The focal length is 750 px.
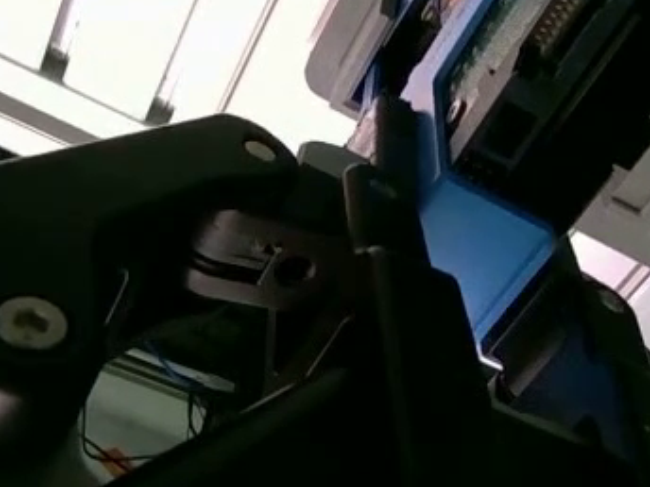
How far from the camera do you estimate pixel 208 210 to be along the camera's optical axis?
0.332 ft

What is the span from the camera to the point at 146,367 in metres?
1.28

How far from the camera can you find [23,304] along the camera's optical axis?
0.07 meters

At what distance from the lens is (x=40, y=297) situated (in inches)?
2.88

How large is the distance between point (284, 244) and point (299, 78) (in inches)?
6.71

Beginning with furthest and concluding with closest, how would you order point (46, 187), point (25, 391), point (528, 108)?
point (528, 108) → point (46, 187) → point (25, 391)

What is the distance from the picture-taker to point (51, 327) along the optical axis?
71mm

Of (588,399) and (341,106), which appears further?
(341,106)

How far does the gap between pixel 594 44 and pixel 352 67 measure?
0.470ft

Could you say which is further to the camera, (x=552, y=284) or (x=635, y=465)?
(x=552, y=284)

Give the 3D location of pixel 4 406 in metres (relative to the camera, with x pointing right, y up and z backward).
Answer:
(-0.027, -0.014, -0.066)

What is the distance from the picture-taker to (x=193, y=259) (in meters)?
0.10

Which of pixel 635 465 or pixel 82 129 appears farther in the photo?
pixel 82 129

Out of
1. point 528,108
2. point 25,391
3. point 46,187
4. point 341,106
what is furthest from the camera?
point 341,106

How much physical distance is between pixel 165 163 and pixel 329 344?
3.1 centimetres

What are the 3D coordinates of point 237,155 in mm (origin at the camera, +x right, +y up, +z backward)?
(-12, 12, -106)

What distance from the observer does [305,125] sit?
27.5cm

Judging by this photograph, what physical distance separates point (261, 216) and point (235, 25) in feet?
0.56

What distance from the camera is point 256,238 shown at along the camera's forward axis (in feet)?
0.34

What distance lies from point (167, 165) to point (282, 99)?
17.7cm

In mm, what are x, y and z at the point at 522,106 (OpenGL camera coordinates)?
(29, 20, -109)

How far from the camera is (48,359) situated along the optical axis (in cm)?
6.8
